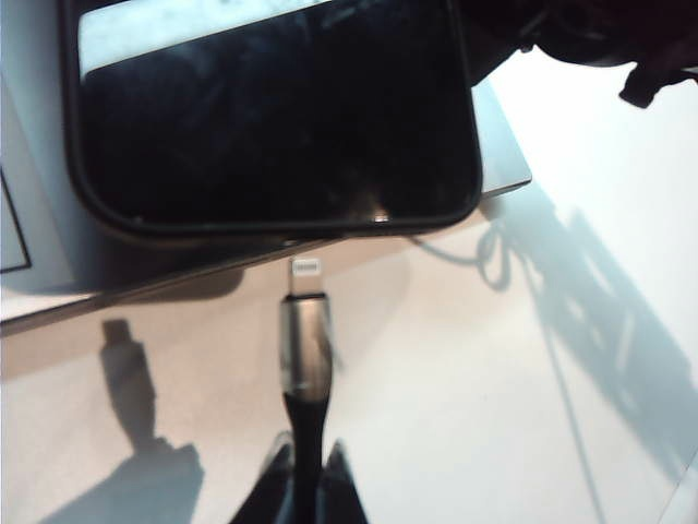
1. From the viewpoint of this shot, is point column 331, row 476 under 20cm away? (yes/no)
Yes.
2. The phone at column 274, row 109 vs point column 574, row 147: is the first one nearer the camera? (yes/no)
Yes.
3. What distance separates the phone at column 274, row 109 from point column 331, row 476, in centimetres?
approx 6.6cm
